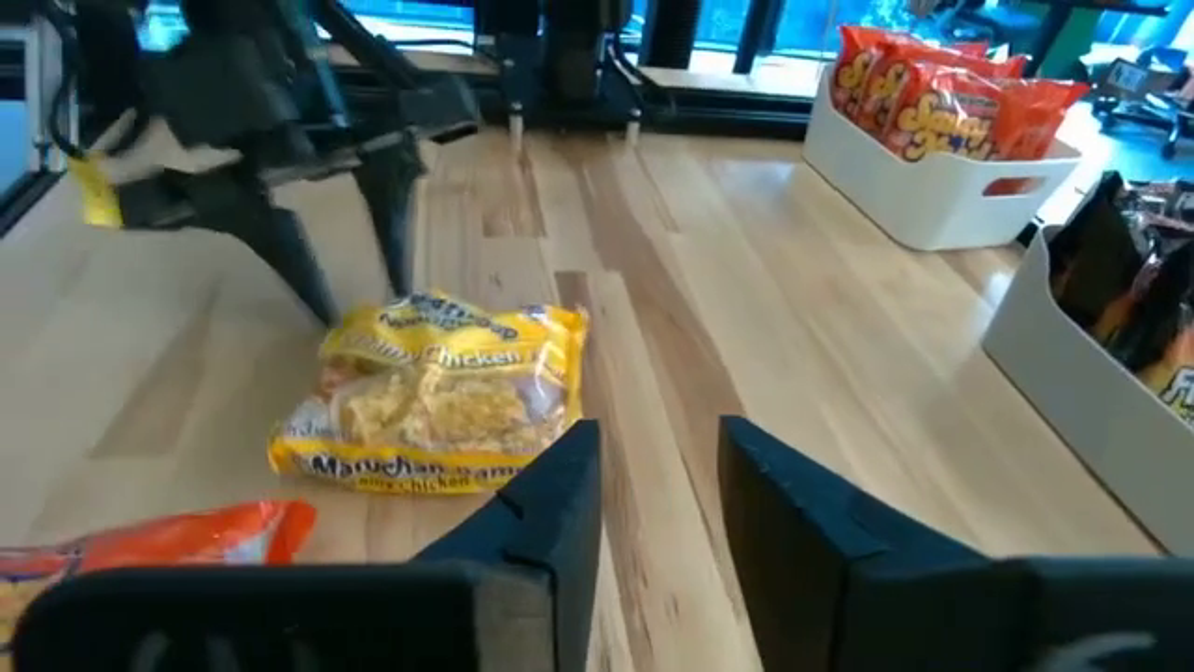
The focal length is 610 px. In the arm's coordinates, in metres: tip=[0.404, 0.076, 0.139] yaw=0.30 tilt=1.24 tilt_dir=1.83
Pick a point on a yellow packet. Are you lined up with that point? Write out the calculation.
Yellow packet: pixel (441, 402)
Going straight down, the gripper lands: below the picture
Error right in the picture ~ -0.066 m
Error up in the picture ~ 0.099 m
Picture right, in the arm's axes = (cos(yaw), sin(yaw)) = (cos(0.30), sin(0.30)) = (0.955, 0.296)
Picture up, in the arm's axes = (-sin(yaw), cos(yaw)) = (-0.296, 0.955)
Move = error right * picture right + error up * picture up = -0.066 * (0.955, 0.296) + 0.099 * (-0.296, 0.955) = (-0.092, 0.075) m
New position = tip + move = (0.404, 0.076) + (-0.092, 0.075) = (0.312, 0.151) m
Length of the move = sqrt((-0.092)**2 + 0.075**2) = 0.119 m
Lined up (within 0.02 m)? 0.119 >= 0.02, so no
